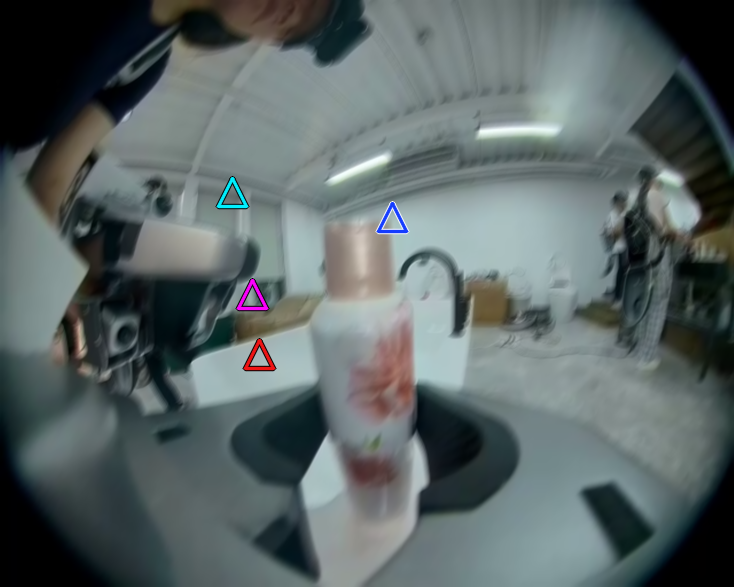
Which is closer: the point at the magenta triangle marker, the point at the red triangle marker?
the point at the red triangle marker
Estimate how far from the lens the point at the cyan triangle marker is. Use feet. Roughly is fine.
It's roughly 8 feet from the lens.
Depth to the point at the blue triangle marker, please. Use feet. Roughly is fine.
Looks like 12 feet.
